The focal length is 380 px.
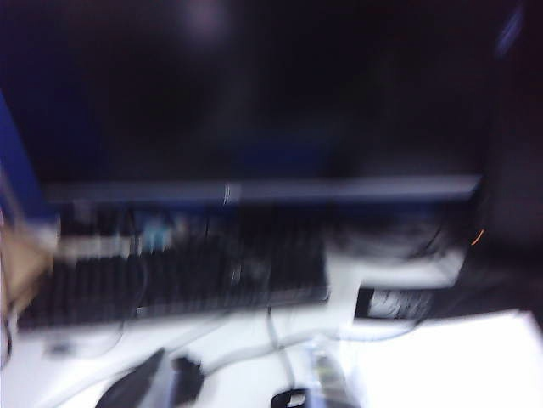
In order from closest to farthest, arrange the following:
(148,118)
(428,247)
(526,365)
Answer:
(526,365) < (148,118) < (428,247)

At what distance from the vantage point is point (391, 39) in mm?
427

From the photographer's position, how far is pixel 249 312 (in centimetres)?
52.9

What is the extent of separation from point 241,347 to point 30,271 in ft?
1.142

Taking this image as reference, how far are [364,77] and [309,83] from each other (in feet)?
0.211

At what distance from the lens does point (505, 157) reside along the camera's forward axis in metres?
0.470

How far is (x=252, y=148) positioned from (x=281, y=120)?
2.16 inches

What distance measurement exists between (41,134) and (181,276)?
10.73 inches

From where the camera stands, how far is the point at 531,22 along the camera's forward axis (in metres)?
0.401

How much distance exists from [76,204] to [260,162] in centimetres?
28.4

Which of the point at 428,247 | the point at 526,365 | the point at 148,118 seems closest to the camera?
the point at 526,365

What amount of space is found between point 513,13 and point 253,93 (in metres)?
0.291

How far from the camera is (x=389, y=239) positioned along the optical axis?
2.102 ft

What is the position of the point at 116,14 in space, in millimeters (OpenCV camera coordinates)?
(-181, -213, 439)

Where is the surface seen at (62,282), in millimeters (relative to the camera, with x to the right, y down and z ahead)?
(-322, 120, 584)

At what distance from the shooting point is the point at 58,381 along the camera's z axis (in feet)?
1.534

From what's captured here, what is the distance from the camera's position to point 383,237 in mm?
646

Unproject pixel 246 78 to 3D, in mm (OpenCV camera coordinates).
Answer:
(-36, -149, 464)

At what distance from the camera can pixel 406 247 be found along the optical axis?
0.616 metres

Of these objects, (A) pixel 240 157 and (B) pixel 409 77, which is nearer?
(B) pixel 409 77

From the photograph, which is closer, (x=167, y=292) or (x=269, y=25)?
(x=269, y=25)

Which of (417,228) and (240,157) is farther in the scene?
(417,228)

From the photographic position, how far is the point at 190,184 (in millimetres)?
548
